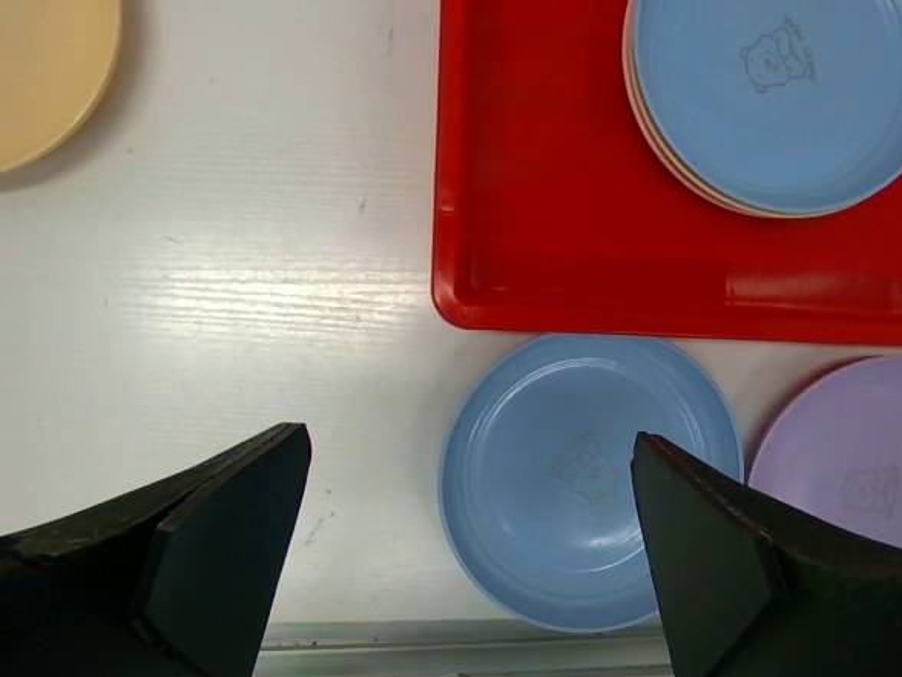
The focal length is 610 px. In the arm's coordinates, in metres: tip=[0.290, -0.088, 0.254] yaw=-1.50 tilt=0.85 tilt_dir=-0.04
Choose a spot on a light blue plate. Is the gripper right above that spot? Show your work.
Light blue plate: pixel (799, 106)
Where the gripper would land: (433, 385)
Gap right in the picture ≈ 0.225 m
Gap up in the picture ≈ 0.178 m
Picture right, in the arm's axes = (cos(yaw), sin(yaw)) = (cos(-1.50), sin(-1.50)) = (0.071, -0.997)
Picture up, in the arm's axes = (-sin(yaw), cos(yaw)) = (0.997, 0.071)
Move = gap right × picture right + gap up × picture up = 0.225 × (0.071, -0.997) + 0.178 × (0.997, 0.071) = (0.193, -0.212) m
Target = tip + move = (0.290, -0.088) + (0.193, -0.212) = (0.483, -0.300) m
Length of the move = √(0.193² + (-0.212)²) = 0.287 m
Lined up (within 0.02 m)? 0.287 ≥ 0.02, so no
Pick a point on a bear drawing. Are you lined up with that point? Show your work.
Bear drawing: pixel (772, 60)
Where the gripper would land: (433, 385)
Gap right in the picture ≈ 0.207 m
Gap up in the picture ≈ 0.205 m
Picture right, in the arm's axes = (cos(yaw), sin(yaw)) = (cos(-1.50), sin(-1.50)) = (0.071, -0.997)
Picture up, in the arm's axes = (-sin(yaw), cos(yaw)) = (0.997, 0.071)
Move = gap right × picture right + gap up × picture up = 0.207 × (0.071, -0.997) + 0.205 × (0.997, 0.071) = (0.219, -0.192) m
Target = tip + move = (0.290, -0.088) + (0.219, -0.192) = (0.509, -0.280) m
Length of the move = √(0.219² + (-0.192)²) = 0.291 m
Lined up (within 0.02 m)? 0.291 ≥ 0.02, so no
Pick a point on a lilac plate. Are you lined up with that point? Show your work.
Lilac plate: pixel (875, 452)
Where the gripper would land: (433, 385)
Gap right in the picture ≈ 0.315 m
Gap up in the picture ≈ -0.047 m
Picture right, in the arm's axes = (cos(yaw), sin(yaw)) = (cos(-1.50), sin(-1.50)) = (0.071, -0.997)
Picture up, in the arm's axes = (-sin(yaw), cos(yaw)) = (0.997, 0.071)
Move = gap right × picture right + gap up × picture up = 0.315 × (0.071, -0.997) + (-0.047) × (0.997, 0.071) = (-0.024, -0.317) m
Target = tip + move = (0.290, -0.088) + (-0.024, -0.317) = (0.266, -0.405) m
Length of the move = √((-0.024)² + (-0.317)²) = 0.318 m
Lined up (within 0.02 m)? 0.318 ≥ 0.02, so no
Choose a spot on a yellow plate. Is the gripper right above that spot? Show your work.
Yellow plate: pixel (59, 45)
Where the gripper would land: (433, 385)
Gap right in the picture ≈ -0.218 m
Gap up in the picture ≈ 0.197 m
Picture right, in the arm's axes = (cos(yaw), sin(yaw)) = (cos(-1.50), sin(-1.50)) = (0.071, -0.997)
Picture up, in the arm's axes = (-sin(yaw), cos(yaw)) = (0.997, 0.071)
Move = gap right × picture right + gap up × picture up = -0.218 × (0.071, -0.997) + 0.197 × (0.997, 0.071) = (0.181, 0.231) m
Target = tip + move = (0.290, -0.088) + (0.181, 0.231) = (0.471, 0.143) m
Length of the move = √(0.181² + 0.231²) = 0.293 m
Lined up (within 0.02 m)? 0.293 ≥ 0.02, so no
